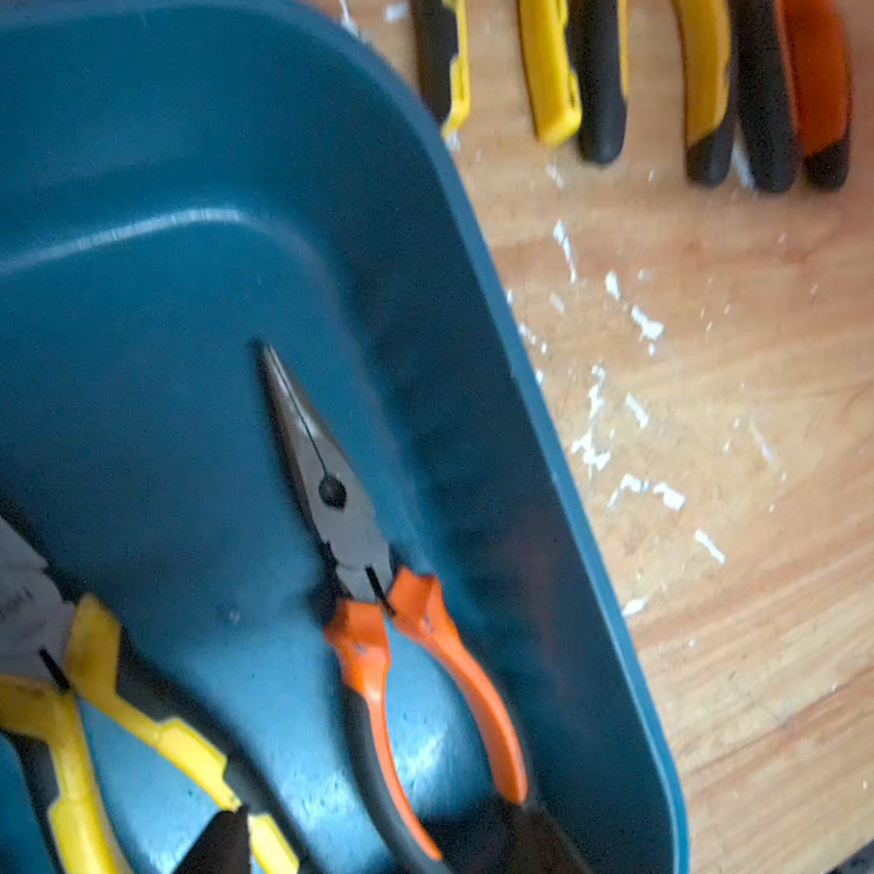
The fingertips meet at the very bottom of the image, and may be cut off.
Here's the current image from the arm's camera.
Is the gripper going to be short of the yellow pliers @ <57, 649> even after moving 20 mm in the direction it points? yes
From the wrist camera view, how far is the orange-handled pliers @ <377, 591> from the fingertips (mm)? around 89 mm
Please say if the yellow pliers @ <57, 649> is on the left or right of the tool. left
